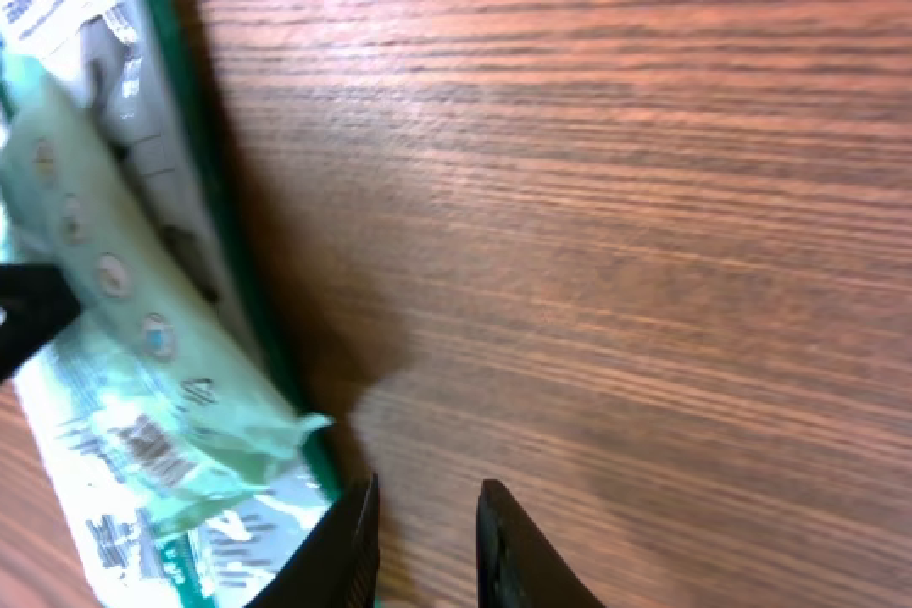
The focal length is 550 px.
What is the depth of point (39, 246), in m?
0.16
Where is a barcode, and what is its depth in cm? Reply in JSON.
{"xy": [148, 442], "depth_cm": 16.7}
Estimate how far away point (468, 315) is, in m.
0.14
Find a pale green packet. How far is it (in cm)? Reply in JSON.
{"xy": [204, 442], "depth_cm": 15.8}
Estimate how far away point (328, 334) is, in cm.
15.7
